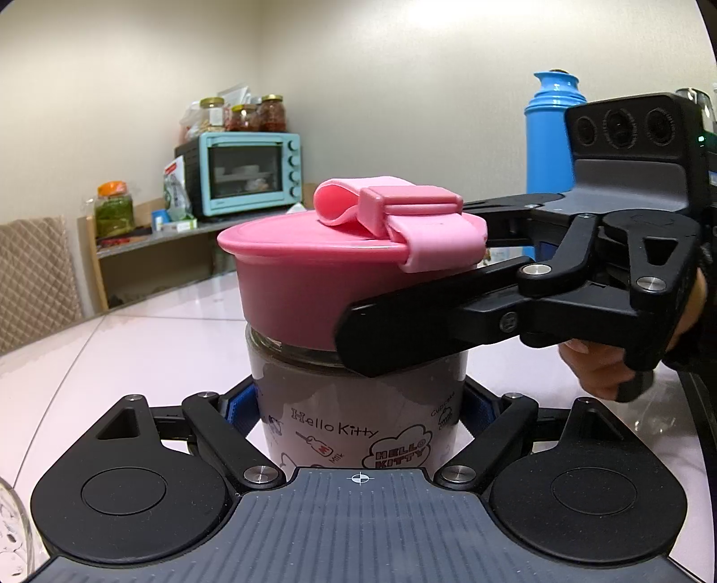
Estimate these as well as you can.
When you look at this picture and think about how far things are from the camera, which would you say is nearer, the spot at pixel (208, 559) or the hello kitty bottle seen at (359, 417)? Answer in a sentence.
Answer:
The spot at pixel (208, 559) is nearer the lens.
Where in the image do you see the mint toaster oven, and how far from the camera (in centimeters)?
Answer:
(251, 173), 113.8 cm
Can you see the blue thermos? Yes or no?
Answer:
Yes.
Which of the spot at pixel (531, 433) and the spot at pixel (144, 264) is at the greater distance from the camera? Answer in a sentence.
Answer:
The spot at pixel (144, 264) is farther.
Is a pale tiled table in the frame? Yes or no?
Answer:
Yes.
